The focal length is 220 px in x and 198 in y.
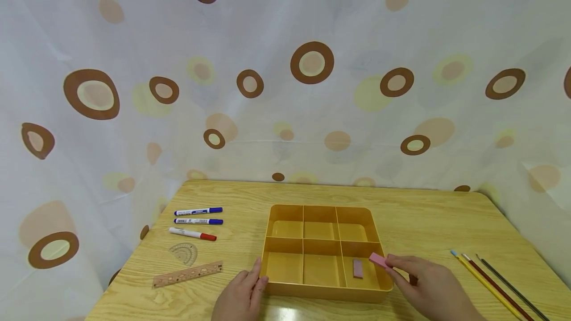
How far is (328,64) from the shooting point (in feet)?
1.68

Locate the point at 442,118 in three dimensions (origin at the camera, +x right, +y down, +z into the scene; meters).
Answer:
(0.415, -0.121, 0.566)

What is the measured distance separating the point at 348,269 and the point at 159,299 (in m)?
0.43

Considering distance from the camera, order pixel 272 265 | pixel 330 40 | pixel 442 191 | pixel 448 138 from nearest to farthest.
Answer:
pixel 330 40 → pixel 272 265 → pixel 448 138 → pixel 442 191

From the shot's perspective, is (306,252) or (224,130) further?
(224,130)

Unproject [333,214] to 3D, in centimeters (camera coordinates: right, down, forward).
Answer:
(13.5, 15.0, 56.3)

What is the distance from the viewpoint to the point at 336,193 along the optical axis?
720 mm

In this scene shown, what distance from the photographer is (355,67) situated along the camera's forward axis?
20.21 inches

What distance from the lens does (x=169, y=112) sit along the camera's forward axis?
0.59 metres

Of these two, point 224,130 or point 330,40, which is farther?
point 224,130

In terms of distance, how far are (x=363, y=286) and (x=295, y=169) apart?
0.40 metres

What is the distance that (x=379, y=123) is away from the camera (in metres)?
0.60

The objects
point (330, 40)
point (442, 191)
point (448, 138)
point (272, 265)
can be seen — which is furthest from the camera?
point (442, 191)

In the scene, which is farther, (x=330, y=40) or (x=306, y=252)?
(x=306, y=252)

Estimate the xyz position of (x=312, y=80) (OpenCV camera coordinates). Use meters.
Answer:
(0.078, -0.218, 0.539)

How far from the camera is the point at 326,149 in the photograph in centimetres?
67.3

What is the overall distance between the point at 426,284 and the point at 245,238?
414mm

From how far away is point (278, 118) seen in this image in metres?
0.62

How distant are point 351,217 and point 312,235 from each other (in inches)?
4.64

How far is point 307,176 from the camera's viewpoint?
755 mm

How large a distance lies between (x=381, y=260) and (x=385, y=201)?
0.28 meters

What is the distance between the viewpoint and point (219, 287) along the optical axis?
1.643ft

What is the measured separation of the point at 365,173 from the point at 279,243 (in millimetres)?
367
